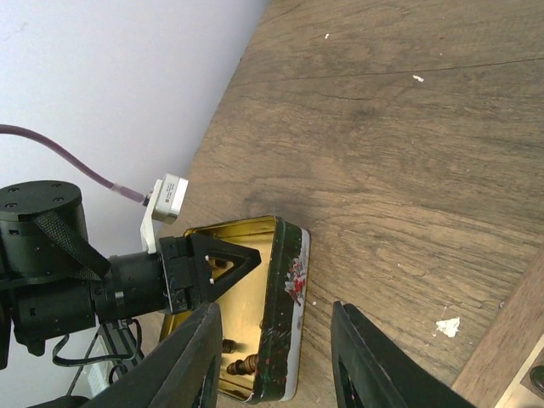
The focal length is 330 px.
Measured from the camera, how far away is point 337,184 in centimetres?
35.7

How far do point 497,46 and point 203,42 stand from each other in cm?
52.2

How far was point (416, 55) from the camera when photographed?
345 mm

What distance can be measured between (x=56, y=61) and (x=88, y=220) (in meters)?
0.27

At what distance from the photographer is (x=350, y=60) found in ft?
1.35

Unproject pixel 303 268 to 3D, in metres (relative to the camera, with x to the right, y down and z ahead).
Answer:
(0.034, 0.065, 0.338)

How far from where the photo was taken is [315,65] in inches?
18.01

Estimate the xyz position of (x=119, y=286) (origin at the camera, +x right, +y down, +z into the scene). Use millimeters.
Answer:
(-126, 69, 274)

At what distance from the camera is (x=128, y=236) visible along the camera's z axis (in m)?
0.65

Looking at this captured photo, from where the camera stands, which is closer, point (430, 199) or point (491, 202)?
point (491, 202)

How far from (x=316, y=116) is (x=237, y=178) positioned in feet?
0.49

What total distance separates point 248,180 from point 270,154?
0.05 meters

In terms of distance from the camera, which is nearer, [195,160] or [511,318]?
[511,318]

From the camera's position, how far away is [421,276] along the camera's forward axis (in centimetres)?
26.5

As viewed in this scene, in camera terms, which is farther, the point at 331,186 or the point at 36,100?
the point at 36,100

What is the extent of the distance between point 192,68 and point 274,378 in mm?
575

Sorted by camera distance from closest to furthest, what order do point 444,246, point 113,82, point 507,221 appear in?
point 507,221
point 444,246
point 113,82

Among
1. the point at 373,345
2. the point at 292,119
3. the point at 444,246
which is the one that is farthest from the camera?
the point at 292,119

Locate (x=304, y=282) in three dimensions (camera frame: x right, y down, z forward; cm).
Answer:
(3.5, 8.0, 33.7)

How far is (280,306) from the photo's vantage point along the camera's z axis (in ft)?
1.01

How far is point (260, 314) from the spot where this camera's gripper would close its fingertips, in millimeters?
284

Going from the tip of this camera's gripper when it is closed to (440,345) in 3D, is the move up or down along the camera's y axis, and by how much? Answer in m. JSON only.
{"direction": "down", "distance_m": 0.069}

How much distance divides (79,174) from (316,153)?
1.408 feet

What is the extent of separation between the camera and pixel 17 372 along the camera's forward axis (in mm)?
602

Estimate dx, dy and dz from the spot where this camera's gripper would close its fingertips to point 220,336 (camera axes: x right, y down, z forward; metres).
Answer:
(-0.016, 0.005, 0.002)

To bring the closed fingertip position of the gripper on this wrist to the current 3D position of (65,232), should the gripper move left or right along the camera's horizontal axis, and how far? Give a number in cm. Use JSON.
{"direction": "left", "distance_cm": 14.7}

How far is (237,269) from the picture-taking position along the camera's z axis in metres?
0.32
